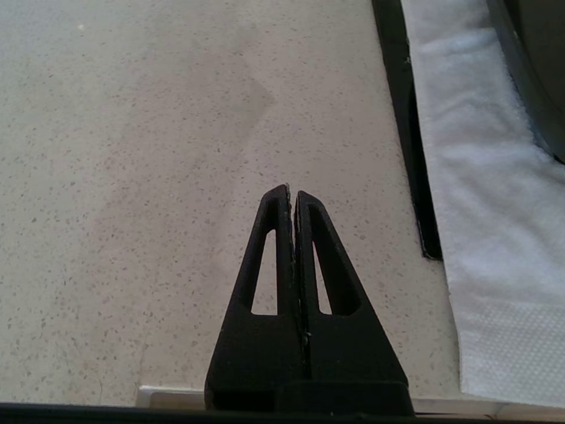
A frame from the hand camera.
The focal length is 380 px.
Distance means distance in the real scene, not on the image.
Between pixel x=518, y=237 and pixel x=106, y=161, the distance is thirty-five centimetres.
Pixel x=57, y=392 lies at roughly twenty-six centimetres from the camera.
The photo places pixel x=165, y=350 at a depth of twenty-seven centimetres.
